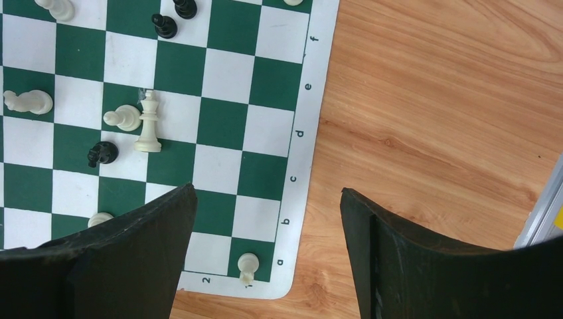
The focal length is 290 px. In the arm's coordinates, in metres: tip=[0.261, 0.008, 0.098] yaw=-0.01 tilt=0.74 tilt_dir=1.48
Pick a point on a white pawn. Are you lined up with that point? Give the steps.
White pawn: at (123, 119)
Spot straight below the gripper: (265, 166)
Offset right in the picture ≈ -0.101 m
Offset up in the picture ≈ 0.040 m
Picture right, in the arm's axes = (cos(yaw), sin(yaw)) = (cos(-0.01), sin(-0.01)) = (1.000, -0.010)
Picture up, in the arm's axes = (-sin(yaw), cos(yaw)) = (0.010, 1.000)
Move = offset right × picture right + offset up × picture up = -0.101 × (1.000, -0.010) + 0.040 × (0.010, 1.000) = (-0.101, 0.041) m
New position = tip + move = (0.261, 0.008) + (-0.101, 0.041) = (0.160, 0.049) m
Length of the move = √((-0.101)² + 0.041²) = 0.109 m
Lined up (within 0.02 m)? 0.109 ≥ 0.02, so no
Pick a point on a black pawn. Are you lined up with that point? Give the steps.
Black pawn: at (164, 24)
Spot straight below the gripper: (265, 166)
Offset right in the picture ≈ -0.070 m
Offset up in the picture ≈ 0.106 m
Picture right, in the arm's axes = (cos(yaw), sin(yaw)) = (cos(-0.01), sin(-0.01)) = (1.000, -0.010)
Picture up, in the arm's axes = (-sin(yaw), cos(yaw)) = (0.010, 1.000)
Move = offset right × picture right + offset up × picture up = -0.070 × (1.000, -0.010) + 0.106 × (0.010, 1.000) = (-0.069, 0.107) m
New position = tip + move = (0.261, 0.008) + (-0.069, 0.107) = (0.192, 0.115) m
Length of the move = √((-0.069)² + 0.107²) = 0.127 m
Lined up (within 0.02 m)? 0.127 ≥ 0.02, so no
